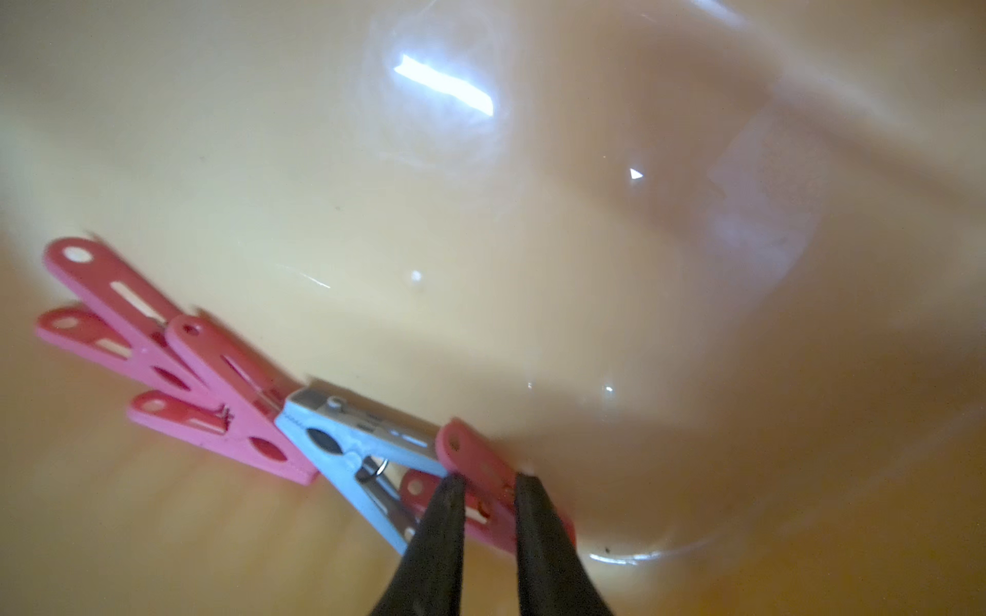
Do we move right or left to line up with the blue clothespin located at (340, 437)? left
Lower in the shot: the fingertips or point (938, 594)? point (938, 594)
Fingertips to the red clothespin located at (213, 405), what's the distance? 9.3 centimetres
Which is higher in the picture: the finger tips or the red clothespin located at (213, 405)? the red clothespin located at (213, 405)
